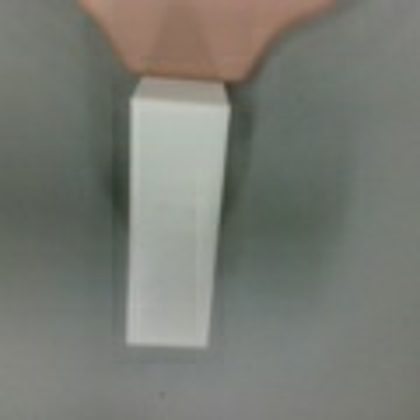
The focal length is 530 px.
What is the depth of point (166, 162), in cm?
10.7
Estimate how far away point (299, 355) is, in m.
0.177
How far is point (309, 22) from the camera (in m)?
0.138
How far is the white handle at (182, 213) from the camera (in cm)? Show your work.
Physical span: about 1.8 cm
Edges: (132, 211), (219, 215)
Apparent span = sqrt((219 - 132)^2 + (215 - 211)^2) = 87 px
Distance = focal length * physical span / apparent span = 530 * 1.8 / 87 = 11.0 cm
